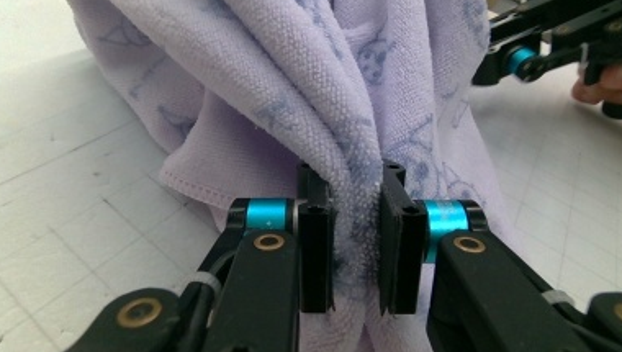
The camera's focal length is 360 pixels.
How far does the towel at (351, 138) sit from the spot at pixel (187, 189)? It's about 7.0 cm.
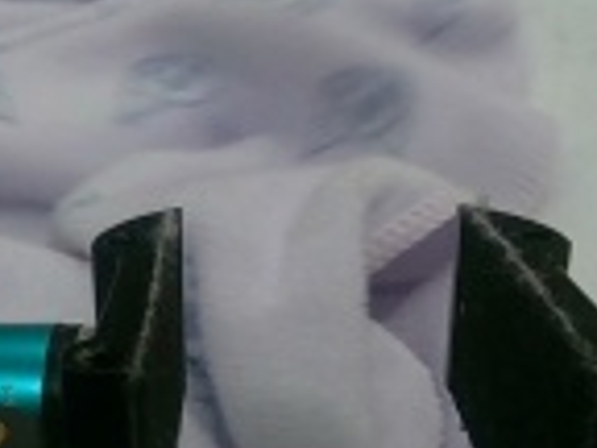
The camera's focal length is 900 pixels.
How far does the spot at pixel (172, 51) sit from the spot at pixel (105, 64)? It's about 1.8 cm.
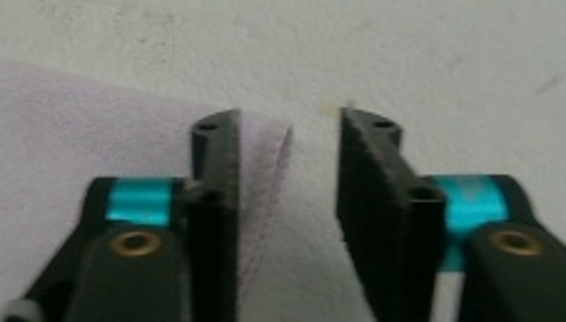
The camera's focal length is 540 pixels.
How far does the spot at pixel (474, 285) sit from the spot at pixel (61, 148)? It's about 10.4 cm.
